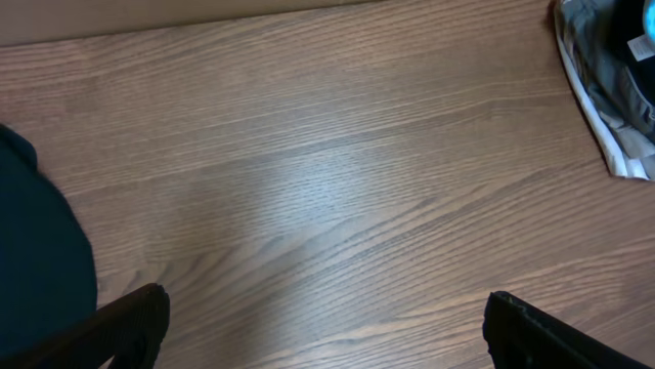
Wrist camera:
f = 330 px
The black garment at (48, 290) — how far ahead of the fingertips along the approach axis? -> 16.6 cm
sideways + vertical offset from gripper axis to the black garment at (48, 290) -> Left by 26.7 cm / down by 15.6 cm
